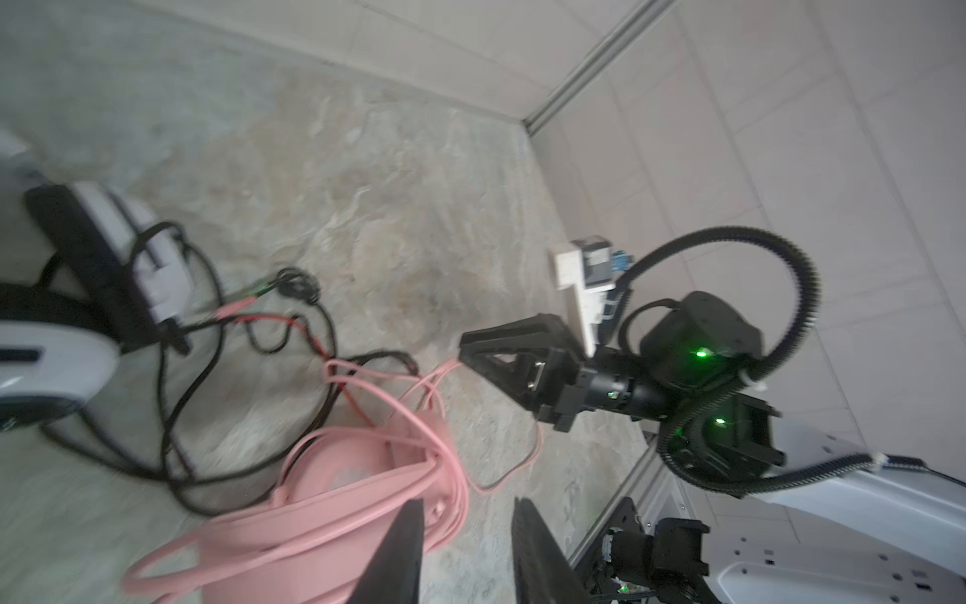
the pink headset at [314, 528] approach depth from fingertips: 58 millimetres
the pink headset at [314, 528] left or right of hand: left
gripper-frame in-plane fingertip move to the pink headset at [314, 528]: 81 millimetres left, 90 millimetres down
